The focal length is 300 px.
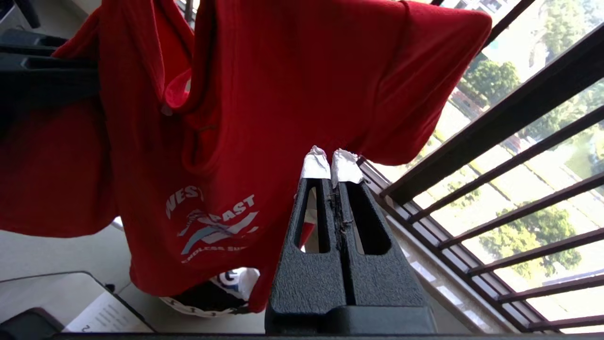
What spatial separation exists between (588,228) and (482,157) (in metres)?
0.29

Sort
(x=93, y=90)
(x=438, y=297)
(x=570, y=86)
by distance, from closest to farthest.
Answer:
(x=93, y=90), (x=570, y=86), (x=438, y=297)

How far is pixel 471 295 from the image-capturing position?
992 millimetres

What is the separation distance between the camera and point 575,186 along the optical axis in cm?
71.1

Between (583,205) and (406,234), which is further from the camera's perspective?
(406,234)

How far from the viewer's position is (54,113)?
175mm

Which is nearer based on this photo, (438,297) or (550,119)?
(550,119)

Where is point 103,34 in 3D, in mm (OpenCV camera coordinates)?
(-103, -69, 155)

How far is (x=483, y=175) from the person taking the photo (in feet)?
2.67

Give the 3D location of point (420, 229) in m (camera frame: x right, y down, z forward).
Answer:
(0.381, 0.195, 1.005)

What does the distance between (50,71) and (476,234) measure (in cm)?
104.1

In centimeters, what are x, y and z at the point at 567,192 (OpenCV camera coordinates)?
(63.1, 5.3, 72.8)

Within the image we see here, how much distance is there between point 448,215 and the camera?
976 millimetres

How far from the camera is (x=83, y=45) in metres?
0.16

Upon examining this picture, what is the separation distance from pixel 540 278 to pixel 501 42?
70.8 centimetres

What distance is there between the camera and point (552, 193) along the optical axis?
751 millimetres

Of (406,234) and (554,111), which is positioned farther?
(406,234)

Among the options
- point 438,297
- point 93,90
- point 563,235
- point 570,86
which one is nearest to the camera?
point 93,90

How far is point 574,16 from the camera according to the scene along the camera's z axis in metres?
0.56

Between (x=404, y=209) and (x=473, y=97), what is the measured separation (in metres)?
0.42

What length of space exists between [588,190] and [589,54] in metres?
0.32

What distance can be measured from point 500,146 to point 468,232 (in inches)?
12.08

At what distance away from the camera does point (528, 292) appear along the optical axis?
94.8cm
